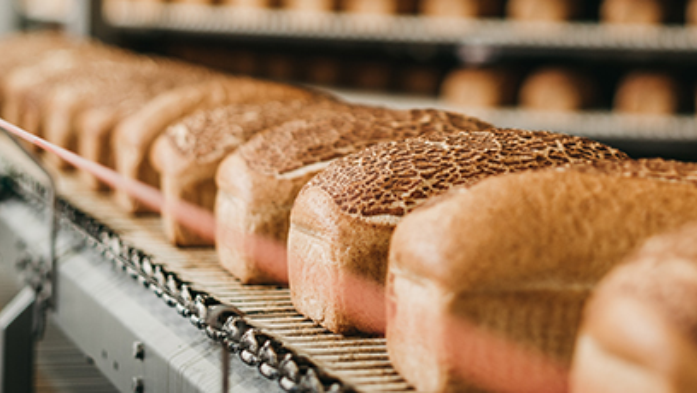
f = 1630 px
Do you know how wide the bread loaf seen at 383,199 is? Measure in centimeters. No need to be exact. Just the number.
12
